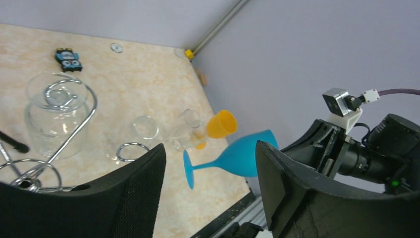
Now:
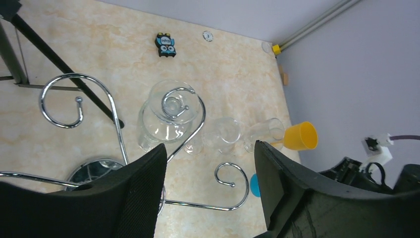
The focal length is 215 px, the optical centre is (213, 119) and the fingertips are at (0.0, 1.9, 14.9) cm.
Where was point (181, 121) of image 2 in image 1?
[69, 108]
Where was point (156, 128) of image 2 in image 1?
[51, 125]
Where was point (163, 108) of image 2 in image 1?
[46, 99]
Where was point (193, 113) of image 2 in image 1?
[81, 100]
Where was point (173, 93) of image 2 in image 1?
[56, 86]
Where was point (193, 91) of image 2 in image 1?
[79, 82]
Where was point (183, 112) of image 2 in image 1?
[71, 100]
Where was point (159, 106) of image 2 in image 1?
[41, 98]
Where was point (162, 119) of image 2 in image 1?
[47, 110]
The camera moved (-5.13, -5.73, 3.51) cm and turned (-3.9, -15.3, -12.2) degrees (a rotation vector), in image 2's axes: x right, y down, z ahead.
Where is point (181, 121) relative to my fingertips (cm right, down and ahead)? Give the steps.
In image 1: (69, 108)
Lens distortion: small
With the camera's turn undone = (69, 108) rotated by (3.9, 15.3, 12.2) degrees = (146, 74)
Parallax in y = 74 − 121 = -47 px
Pixels from centre = 74 − 119 = -45 px
Depth = (focal length × move down − pixels from centre × move ahead) ÷ parallax = (215 × (-5.73) − (-45) × 3.51) ÷ (-47) = (-1231.95 − (-157.95)) ÷ (-47) = -1074 ÷ (-47) = 22.9 cm
Right of the camera = (x − centre x) × depth ÷ focal length = (181 − 213) × 22.9 ÷ 215 = -3.4 cm
Down from the camera = (y − centre y) × depth ÷ focal length = (121 − 119) × 22.9 ÷ 215 = 0.2 cm
Offset = (right, down, depth) − fingertips = (-3.4, 0.2, 22.9) − (0.0, 1.9, 14.9) = (-3.4, -1.7, 8.0) cm
If I closed now, would that point be between the fingertips? no
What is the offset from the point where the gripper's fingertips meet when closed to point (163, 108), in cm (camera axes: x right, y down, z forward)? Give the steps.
In image 1: (46, 99)
Lens distortion: small
With the camera's turn undone = (46, 99) rotated by (3.9, 15.3, 12.2) degrees = (130, 63)
Parallax in y = 63 − 108 = -45 px
Pixels from centre = 63 − 119 = -56 px
Depth = (focal length × move down − pixels from centre × move ahead) ÷ parallax = (215 × (-5.73) − (-56) × 3.51) ÷ (-45) = (-1231.95 − (-196.56)) ÷ (-45) = -1035.39 ÷ (-45) = 23.0 cm
Right of the camera = (x − centre x) × depth ÷ focal length = (163 − 213) × 23.0 ÷ 215 = -5.3 cm
Down from the camera = (y − centre y) × depth ÷ focal length = (108 − 119) × 23.0 ÷ 215 = -1.2 cm
Offset = (right, down, depth) − fingertips = (-5.3, -1.2, 23.0) − (0.0, 1.9, 14.9) = (-5.3, -3.1, 8.1) cm
If I closed now, would that point be between the fingertips? no
